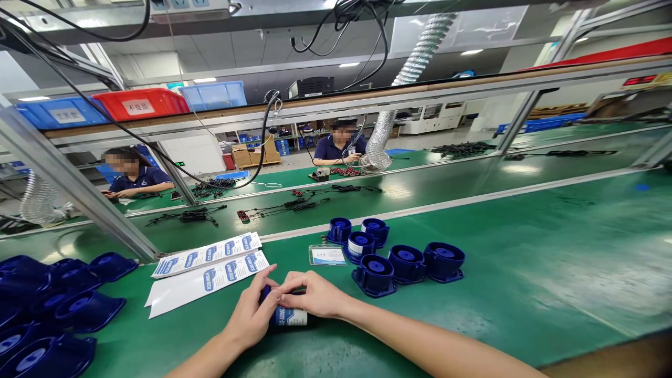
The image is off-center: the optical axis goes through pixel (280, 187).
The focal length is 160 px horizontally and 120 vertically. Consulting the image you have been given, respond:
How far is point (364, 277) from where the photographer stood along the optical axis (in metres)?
0.346

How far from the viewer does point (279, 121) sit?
41.4cm

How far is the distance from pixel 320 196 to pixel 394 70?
82.4cm

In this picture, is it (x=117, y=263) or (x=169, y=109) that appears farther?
(x=117, y=263)

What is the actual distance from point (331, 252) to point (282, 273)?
0.157 metres

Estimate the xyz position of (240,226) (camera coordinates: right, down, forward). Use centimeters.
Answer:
(-16.7, 21.6, 69.2)

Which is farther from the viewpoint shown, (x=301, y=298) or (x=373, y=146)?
(x=373, y=146)

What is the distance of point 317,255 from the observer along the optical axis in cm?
47.6

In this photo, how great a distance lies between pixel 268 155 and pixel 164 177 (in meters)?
3.063

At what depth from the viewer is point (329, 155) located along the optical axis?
4.805 feet

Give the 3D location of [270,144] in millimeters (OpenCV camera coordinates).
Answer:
(-251, -1457, 4138)

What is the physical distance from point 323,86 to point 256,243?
0.723m

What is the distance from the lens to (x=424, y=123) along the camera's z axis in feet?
17.927

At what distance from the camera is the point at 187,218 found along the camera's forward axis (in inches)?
31.47

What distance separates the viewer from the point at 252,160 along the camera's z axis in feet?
14.133

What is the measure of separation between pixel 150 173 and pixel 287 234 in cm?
138.7

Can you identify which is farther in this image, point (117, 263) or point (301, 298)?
point (117, 263)

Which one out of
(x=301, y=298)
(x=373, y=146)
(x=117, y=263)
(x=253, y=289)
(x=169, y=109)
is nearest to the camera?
(x=301, y=298)

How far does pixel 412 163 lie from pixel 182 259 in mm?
1579

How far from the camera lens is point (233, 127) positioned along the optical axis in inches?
19.39

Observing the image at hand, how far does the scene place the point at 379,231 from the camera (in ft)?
1.468

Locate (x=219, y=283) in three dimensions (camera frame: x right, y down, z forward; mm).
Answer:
(-160, 331, 430)

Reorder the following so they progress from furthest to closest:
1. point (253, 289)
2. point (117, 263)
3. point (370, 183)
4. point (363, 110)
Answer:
point (370, 183) → point (117, 263) → point (363, 110) → point (253, 289)
